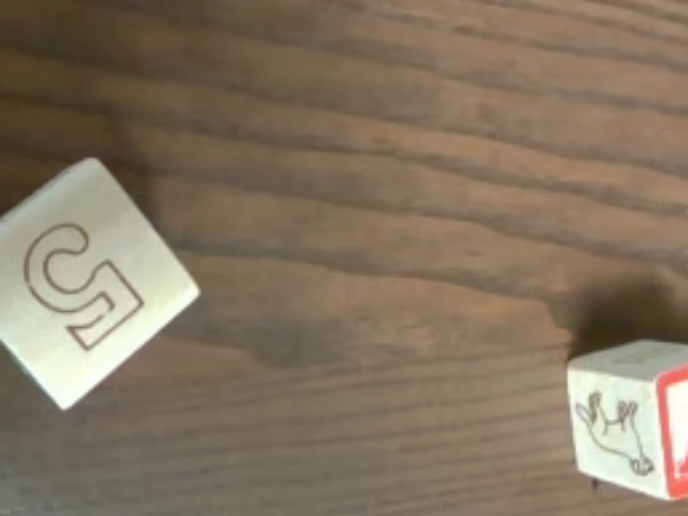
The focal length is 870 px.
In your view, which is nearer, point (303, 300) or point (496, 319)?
point (303, 300)

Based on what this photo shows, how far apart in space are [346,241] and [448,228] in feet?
0.09

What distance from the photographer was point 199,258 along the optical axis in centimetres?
18.0

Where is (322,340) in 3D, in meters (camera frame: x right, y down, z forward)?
(-0.005, 0.018, 0.193)

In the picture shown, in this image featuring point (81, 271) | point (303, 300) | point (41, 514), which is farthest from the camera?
point (303, 300)

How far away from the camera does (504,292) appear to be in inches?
8.53

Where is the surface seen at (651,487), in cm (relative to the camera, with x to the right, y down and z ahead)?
(7.2, 5.4, 20.5)

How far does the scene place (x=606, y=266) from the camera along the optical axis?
23.2 centimetres

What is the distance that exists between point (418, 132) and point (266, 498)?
3.54 inches

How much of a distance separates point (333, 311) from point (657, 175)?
0.345 ft

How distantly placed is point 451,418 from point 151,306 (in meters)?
0.09

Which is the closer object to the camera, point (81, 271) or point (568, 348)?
point (81, 271)

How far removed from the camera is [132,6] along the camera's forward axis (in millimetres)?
173

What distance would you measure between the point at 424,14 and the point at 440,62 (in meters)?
0.01

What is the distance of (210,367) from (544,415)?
0.298 feet

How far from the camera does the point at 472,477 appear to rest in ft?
0.70

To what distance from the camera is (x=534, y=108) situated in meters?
0.22

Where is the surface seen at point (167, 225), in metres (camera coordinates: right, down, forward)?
(-0.036, -0.007, 0.177)

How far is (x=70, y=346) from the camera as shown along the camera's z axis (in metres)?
0.14

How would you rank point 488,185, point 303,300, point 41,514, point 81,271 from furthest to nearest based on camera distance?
point 488,185 → point 303,300 → point 41,514 → point 81,271

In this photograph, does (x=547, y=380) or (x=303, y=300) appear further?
(x=547, y=380)

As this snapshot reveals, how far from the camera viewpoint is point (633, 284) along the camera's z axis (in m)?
0.24

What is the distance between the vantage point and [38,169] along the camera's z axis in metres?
0.17
